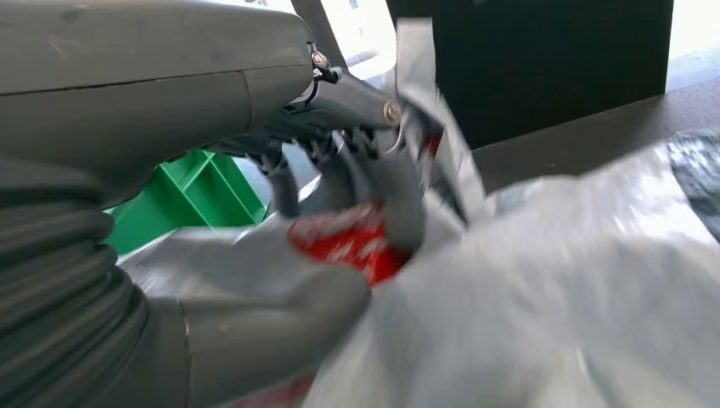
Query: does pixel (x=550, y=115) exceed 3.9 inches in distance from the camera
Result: Yep.
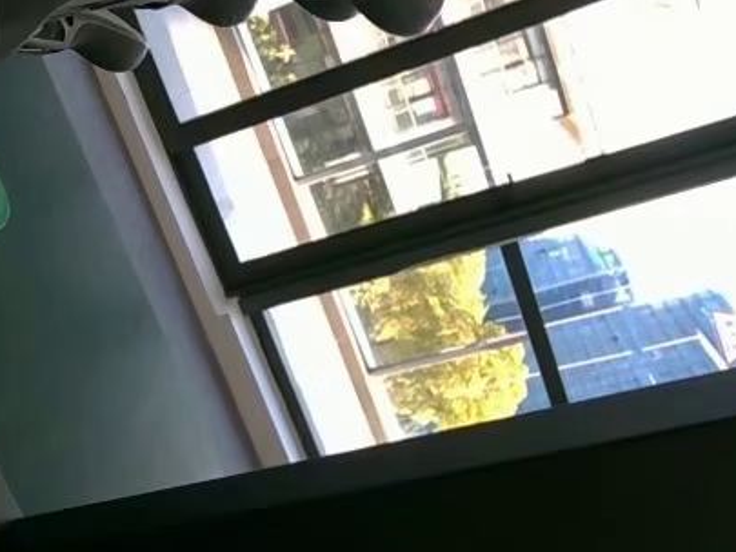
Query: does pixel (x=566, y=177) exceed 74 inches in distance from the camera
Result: Yep.
